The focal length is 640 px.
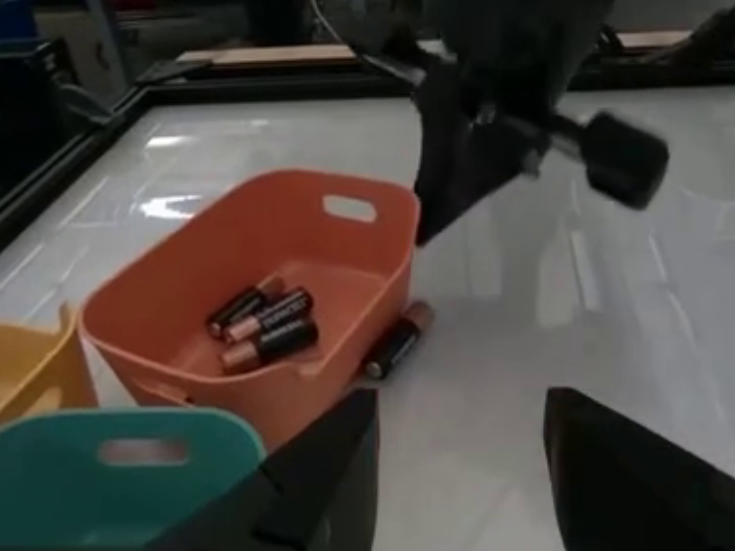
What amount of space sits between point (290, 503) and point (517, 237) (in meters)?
0.345

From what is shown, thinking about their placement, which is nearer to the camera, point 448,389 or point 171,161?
point 448,389

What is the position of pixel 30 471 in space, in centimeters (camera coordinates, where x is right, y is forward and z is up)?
(-11.5, 21.7, -6.7)

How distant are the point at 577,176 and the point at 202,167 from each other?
11.36 inches

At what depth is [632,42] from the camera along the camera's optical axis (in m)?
0.619

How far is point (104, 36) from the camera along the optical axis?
3205mm

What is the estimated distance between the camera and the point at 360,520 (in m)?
0.084

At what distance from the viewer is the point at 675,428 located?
26.1cm

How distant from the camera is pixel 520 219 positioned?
1.341 feet

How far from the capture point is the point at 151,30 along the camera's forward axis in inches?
129.36

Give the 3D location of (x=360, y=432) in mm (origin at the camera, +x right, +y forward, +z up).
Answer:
(-1, 86, -22)

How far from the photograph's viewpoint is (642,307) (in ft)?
1.070

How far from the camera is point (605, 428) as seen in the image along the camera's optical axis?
3.33 inches

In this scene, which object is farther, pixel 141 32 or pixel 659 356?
pixel 141 32

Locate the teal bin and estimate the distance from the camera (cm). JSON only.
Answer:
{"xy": [65, 467], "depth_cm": 22.1}

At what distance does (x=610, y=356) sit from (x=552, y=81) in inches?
5.21

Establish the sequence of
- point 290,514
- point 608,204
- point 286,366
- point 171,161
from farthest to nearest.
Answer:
point 171,161 → point 608,204 → point 286,366 → point 290,514

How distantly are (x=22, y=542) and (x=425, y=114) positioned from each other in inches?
9.94
